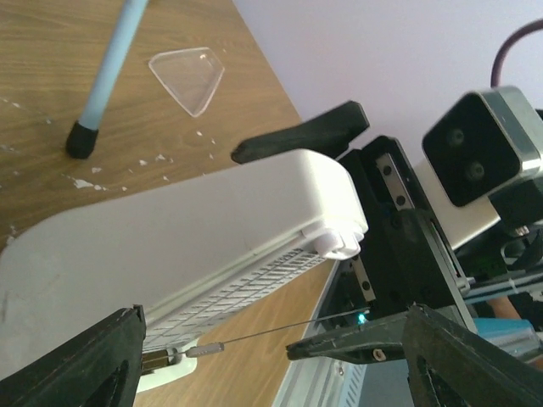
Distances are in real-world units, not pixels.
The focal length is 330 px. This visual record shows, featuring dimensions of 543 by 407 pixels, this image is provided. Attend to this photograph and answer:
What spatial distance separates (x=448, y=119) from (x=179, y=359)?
0.609ft

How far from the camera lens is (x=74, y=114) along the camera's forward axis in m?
0.274

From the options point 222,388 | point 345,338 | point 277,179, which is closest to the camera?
point 277,179

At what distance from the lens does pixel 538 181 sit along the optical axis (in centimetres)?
13.0

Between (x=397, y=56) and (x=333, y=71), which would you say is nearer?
(x=397, y=56)

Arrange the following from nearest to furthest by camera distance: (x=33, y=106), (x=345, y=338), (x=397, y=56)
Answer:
1. (x=345, y=338)
2. (x=33, y=106)
3. (x=397, y=56)

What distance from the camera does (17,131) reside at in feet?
0.764

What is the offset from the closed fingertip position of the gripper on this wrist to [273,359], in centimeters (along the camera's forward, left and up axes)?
(24.8, -0.3, -12.3)

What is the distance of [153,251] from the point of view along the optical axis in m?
0.123

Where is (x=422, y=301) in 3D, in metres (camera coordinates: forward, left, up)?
(0.169, -0.078, -0.048)

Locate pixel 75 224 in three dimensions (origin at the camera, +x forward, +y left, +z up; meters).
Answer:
(0.144, 0.085, -0.007)

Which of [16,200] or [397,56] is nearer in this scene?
[16,200]

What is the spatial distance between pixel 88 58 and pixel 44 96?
2.89 inches

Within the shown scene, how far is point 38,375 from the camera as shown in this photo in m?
0.060

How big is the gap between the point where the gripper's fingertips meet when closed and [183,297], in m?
0.039

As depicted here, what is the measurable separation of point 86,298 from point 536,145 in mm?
188

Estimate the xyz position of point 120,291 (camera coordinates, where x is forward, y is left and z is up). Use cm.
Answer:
(12.7, 5.8, -3.2)

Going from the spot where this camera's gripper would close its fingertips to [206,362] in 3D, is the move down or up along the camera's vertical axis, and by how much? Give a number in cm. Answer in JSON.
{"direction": "down", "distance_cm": 9.6}

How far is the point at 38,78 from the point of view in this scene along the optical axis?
0.262 metres

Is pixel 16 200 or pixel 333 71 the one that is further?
pixel 333 71

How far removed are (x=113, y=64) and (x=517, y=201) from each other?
9.96 inches

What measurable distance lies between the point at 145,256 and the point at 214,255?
3.1 cm

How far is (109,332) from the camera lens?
0.253 ft

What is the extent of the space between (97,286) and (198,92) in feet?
1.158

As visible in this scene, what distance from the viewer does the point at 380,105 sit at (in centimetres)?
68.3

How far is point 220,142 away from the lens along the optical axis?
0.428 m

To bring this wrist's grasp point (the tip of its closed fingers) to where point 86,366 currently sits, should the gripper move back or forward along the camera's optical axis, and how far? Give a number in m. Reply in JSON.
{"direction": "back", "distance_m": 0.029}
